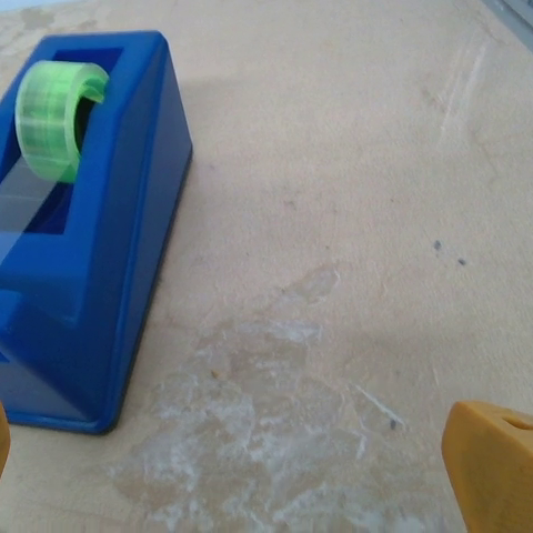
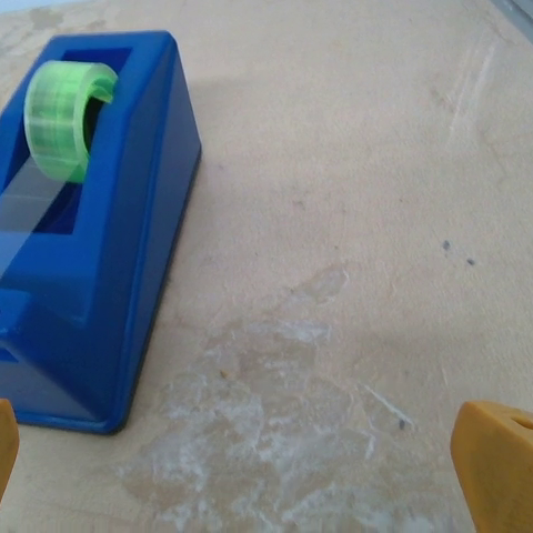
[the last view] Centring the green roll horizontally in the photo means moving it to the right.
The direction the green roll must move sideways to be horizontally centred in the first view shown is right.
